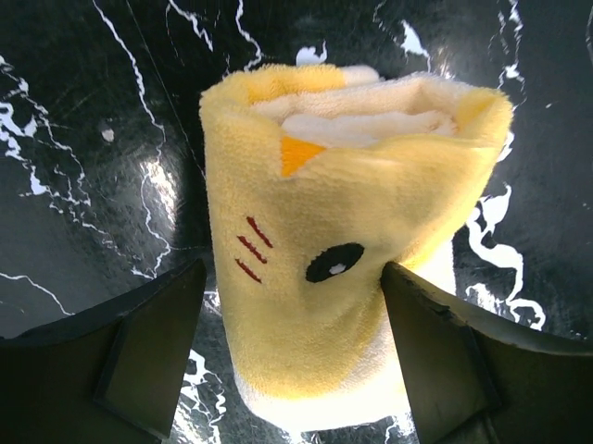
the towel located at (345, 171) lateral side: right
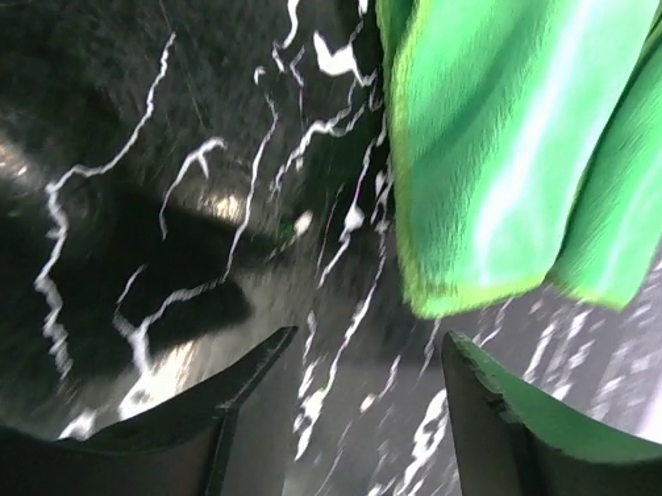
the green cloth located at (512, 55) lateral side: right
